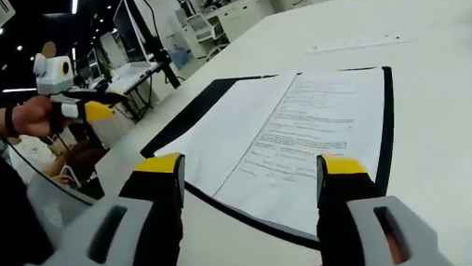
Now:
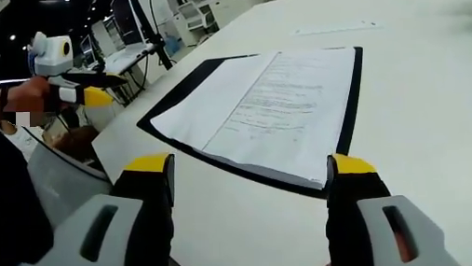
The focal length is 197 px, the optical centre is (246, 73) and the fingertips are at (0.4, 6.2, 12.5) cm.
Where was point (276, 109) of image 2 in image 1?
[299, 149]
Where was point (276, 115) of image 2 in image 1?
[299, 157]
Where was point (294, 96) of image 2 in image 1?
[320, 132]
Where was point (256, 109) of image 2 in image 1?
[275, 148]
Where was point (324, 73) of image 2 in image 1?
[352, 101]
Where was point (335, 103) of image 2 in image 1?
[368, 141]
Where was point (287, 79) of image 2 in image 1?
[310, 110]
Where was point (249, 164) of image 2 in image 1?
[270, 221]
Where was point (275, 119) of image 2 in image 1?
[298, 163]
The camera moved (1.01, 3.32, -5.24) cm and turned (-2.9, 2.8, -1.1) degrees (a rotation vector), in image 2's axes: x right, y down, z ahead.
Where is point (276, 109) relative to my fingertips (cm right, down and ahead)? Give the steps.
Same point in image 1: (299, 149)
Lens distortion: too large to triangulate
Depth by eye ~ 30.2 cm
Right of the camera ~ 4.6 cm
Down from the camera ~ 5.7 cm
Offset = (right, down, depth) - fingertips = (4.6, 5.7, 30.2) - (0.4, 6.2, 12.5) = (4.2, -0.5, 17.7) cm
Is that point where the fingertips would close? no
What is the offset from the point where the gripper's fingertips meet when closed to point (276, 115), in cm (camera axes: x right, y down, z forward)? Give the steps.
Same point in image 1: (299, 157)
Lens distortion: too large to triangulate
Depth by eye ~ 29.1 cm
Right of the camera ~ 4.5 cm
Down from the camera ~ 6.4 cm
Offset = (right, down, depth) - fingertips = (4.5, 6.4, 29.1) - (0.4, 6.2, 12.5) = (4.1, 0.2, 16.6) cm
Is that point where the fingertips would close? no
